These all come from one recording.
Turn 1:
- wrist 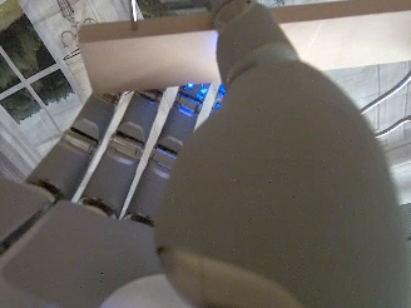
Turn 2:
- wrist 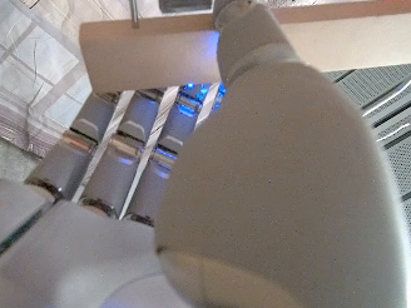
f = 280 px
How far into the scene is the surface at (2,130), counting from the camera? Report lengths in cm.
65.3cm.
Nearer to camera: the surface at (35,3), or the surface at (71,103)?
The surface at (35,3).
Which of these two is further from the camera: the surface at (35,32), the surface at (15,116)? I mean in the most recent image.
The surface at (15,116).
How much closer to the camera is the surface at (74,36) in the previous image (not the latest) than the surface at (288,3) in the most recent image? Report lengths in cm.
18.4cm.
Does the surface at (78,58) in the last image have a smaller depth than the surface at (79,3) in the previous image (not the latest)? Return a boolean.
False
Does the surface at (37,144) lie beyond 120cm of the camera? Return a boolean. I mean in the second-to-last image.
False
